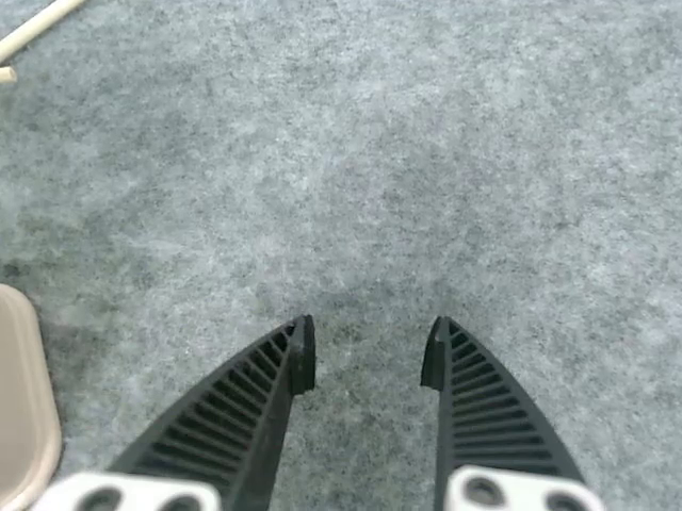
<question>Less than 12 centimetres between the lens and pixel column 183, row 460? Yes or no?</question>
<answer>Yes</answer>
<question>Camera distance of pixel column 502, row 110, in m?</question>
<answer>Maybe 0.19 metres.</answer>
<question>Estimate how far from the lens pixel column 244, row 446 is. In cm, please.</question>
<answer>Roughly 9 centimetres.</answer>
